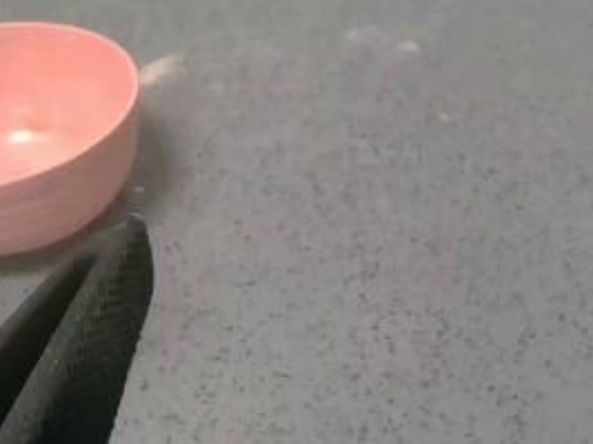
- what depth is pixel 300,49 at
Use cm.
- 53.6 cm
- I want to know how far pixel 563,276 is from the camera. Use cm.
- 35.3 cm
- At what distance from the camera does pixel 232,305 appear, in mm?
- 349 mm
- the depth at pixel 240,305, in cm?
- 34.8 cm
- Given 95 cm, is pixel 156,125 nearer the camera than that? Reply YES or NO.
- YES
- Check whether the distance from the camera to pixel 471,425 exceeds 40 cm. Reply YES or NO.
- NO
